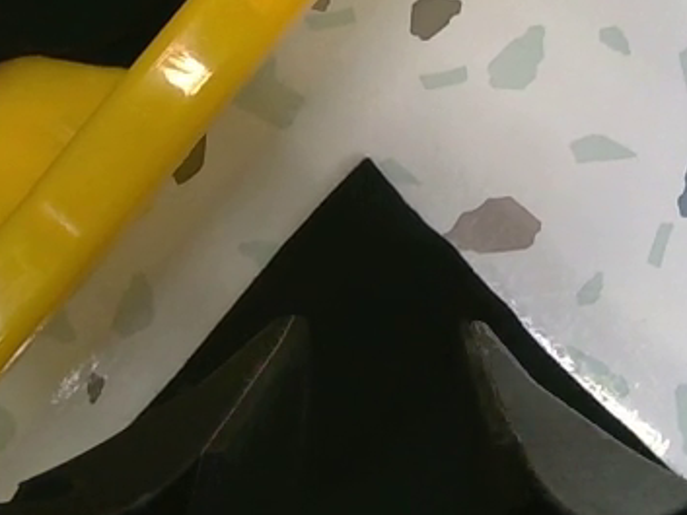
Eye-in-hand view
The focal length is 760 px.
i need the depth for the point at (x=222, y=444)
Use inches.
3.6 in from the camera.
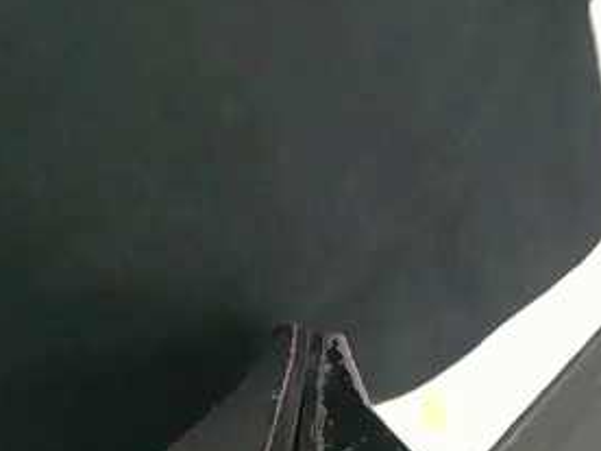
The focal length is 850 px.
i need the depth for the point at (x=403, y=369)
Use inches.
8.5 in from the camera.
